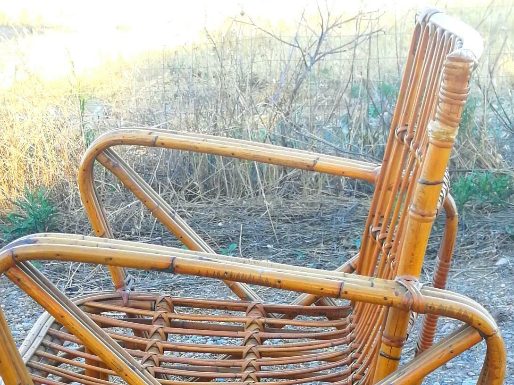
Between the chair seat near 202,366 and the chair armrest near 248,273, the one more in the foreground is the chair armrest.
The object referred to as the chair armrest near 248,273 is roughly 0.6 m long.
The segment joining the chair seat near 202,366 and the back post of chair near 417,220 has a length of 0.5 m.
